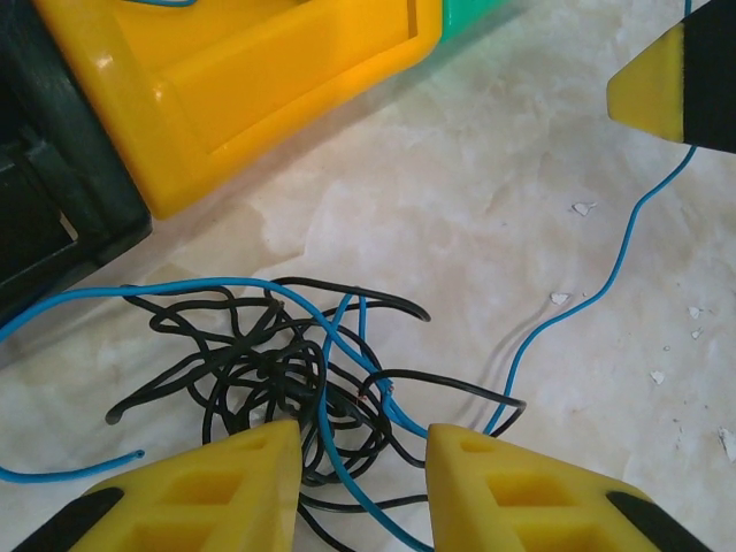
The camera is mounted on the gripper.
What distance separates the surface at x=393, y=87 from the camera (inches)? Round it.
That's 7in.
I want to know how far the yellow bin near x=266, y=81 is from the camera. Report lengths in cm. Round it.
11cm from the camera.
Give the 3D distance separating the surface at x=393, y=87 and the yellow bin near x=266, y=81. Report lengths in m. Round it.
Approximately 0.09m.
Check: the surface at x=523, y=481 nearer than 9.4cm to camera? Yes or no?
yes
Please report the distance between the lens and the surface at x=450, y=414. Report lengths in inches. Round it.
Close to 6in.
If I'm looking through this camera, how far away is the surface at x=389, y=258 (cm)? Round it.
16cm, roughly.
